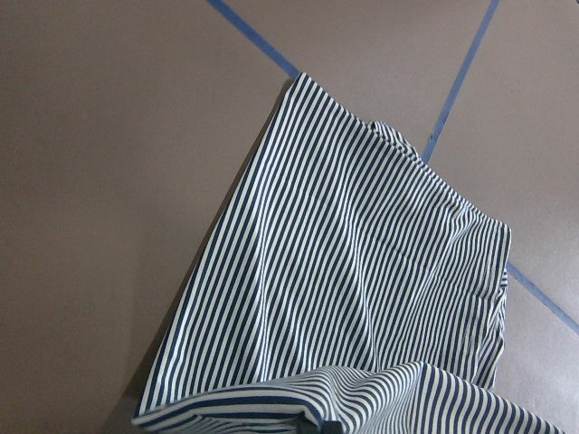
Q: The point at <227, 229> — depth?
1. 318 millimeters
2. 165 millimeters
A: 1. 318 millimeters
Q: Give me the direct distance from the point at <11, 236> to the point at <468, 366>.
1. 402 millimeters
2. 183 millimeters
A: 1. 402 millimeters
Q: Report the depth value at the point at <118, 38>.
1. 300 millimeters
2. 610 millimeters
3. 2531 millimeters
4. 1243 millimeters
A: 1. 300 millimeters
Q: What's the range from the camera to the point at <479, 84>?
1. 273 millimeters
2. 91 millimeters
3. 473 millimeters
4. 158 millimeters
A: 3. 473 millimeters
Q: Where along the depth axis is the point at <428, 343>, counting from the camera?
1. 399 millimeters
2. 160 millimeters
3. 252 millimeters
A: 1. 399 millimeters
